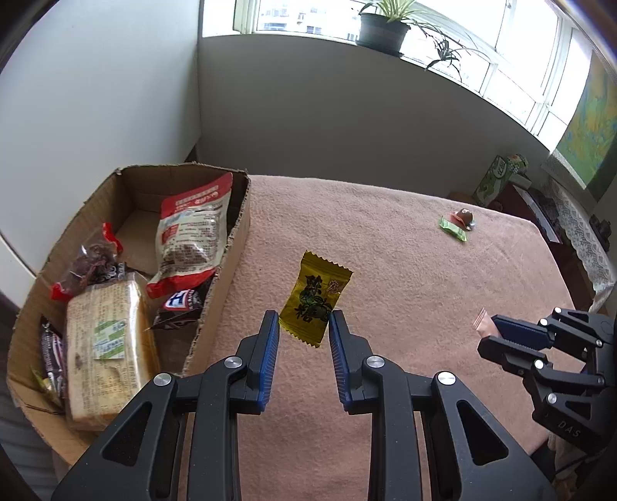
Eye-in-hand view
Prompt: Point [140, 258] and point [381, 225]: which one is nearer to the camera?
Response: point [140, 258]

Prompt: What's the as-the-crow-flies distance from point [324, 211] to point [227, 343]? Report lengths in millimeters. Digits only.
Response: 172

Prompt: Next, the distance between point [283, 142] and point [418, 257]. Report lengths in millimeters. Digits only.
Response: 567

